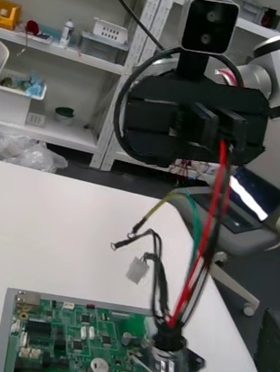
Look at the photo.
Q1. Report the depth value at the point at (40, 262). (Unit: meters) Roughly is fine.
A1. 0.68

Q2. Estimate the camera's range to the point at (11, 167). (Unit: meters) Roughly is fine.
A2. 0.97

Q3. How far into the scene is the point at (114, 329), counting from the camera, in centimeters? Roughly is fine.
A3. 41

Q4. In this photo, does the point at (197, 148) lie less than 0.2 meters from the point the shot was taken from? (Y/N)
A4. N.

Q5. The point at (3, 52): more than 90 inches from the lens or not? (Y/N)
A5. N.

